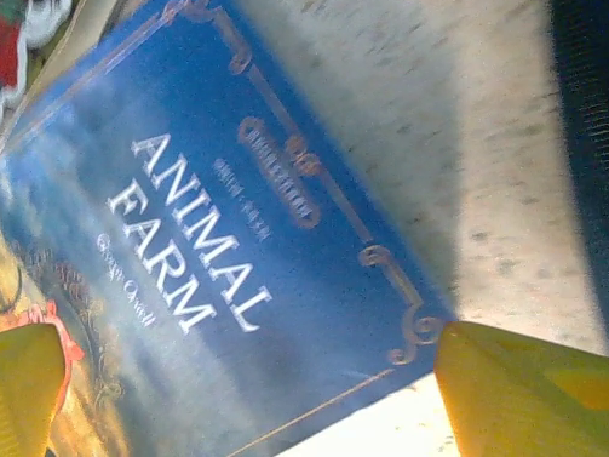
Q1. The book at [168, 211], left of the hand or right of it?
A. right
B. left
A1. B.

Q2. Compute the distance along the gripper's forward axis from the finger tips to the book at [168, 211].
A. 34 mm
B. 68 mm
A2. B.

